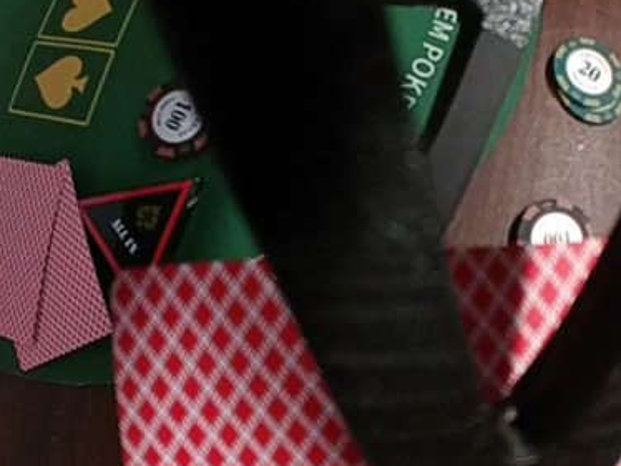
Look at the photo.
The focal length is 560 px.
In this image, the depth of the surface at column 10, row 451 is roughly 25.1 centimeters.
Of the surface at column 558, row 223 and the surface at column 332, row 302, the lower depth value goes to the surface at column 332, row 302.
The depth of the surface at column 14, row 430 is 25.2 centimeters.
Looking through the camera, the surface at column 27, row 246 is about 25.7 centimeters away.
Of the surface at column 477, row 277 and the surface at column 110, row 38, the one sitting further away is the surface at column 110, row 38.
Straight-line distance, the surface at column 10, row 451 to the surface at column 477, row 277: 28.1 centimeters.
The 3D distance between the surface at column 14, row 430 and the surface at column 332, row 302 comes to 28.4 centimeters.
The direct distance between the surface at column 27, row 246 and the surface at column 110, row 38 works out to 11.6 centimeters.
